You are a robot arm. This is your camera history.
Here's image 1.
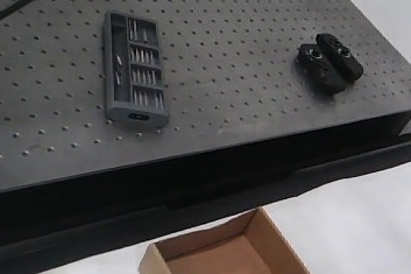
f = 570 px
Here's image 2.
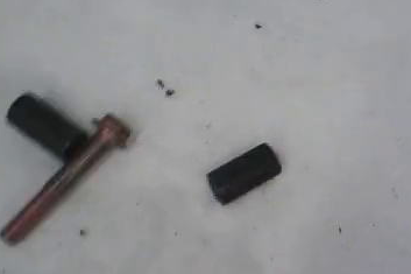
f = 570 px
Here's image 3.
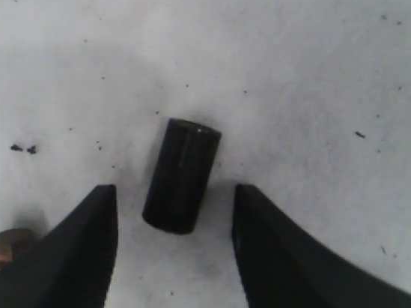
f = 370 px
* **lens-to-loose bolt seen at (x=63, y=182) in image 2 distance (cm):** 26
